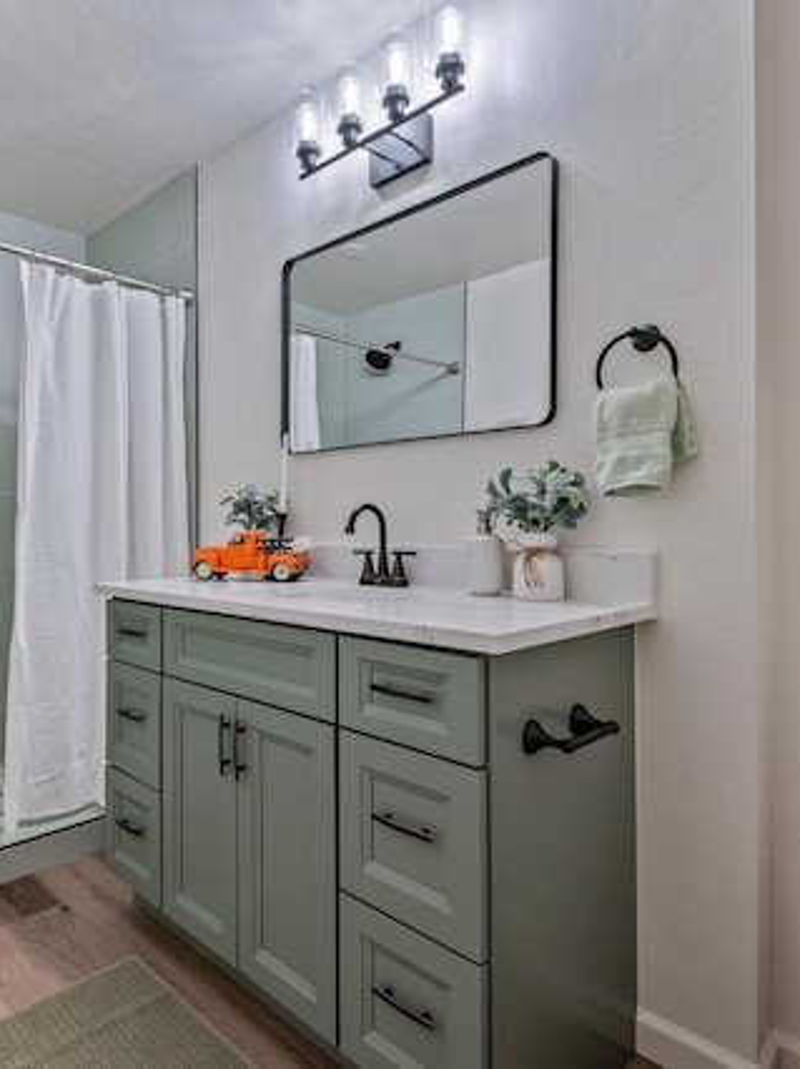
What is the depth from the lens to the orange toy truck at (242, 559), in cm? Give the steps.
Opposite edges: (191, 556), (309, 559)
Real size parallel to the image plane ≈ 34.4 cm
Size in the image = √((309 - 191)² + (559 - 556)²) = 118 px
Focal length ≈ 690 px
Depth = focal length × real size / size in the image = 690 × 34.4 / 118 = 201.2 cm
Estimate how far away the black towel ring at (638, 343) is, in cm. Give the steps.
Opposite edges: (594, 364), (677, 351)
Real size parallel to the image plane ≈ 16.7 cm
Size in the image = √((677 - 594)² + (364 - 351)²) = 84 px
Depth = focal length × real size / size in the image = 690 × 16.7 / 84 = 137.2 cm
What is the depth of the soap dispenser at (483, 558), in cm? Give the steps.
Opposite edges: (484, 510), (487, 596)
Real size parallel to the image plane ≈ 19.0 cm
Size in the image = √((487 - 484)² + (596 - 510)²) = 86 px
Depth = focal length × real size / size in the image = 690 × 19.0 / 86 = 152.4 cm
